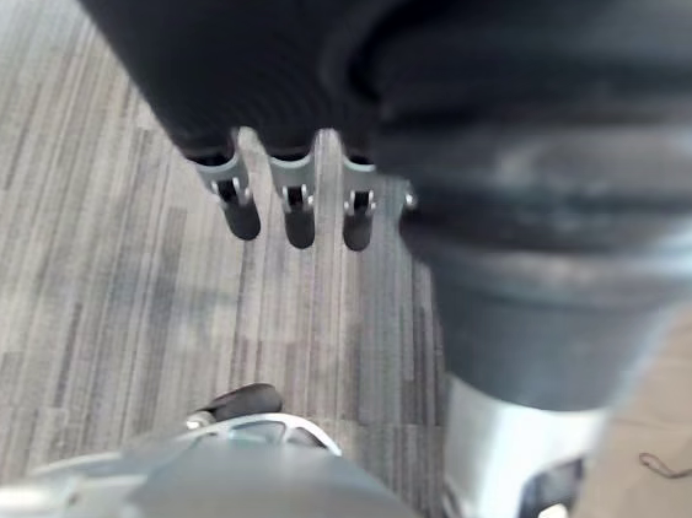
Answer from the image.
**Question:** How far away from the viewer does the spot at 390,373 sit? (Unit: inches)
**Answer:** approx. 24 in

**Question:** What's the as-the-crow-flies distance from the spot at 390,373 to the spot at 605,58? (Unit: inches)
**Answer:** approx. 24 in

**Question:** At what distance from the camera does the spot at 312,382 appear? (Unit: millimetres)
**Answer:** approx. 577 mm

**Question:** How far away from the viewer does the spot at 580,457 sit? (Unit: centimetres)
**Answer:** approx. 6 cm

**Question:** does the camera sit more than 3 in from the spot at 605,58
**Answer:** no

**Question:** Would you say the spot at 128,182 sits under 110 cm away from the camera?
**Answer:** yes

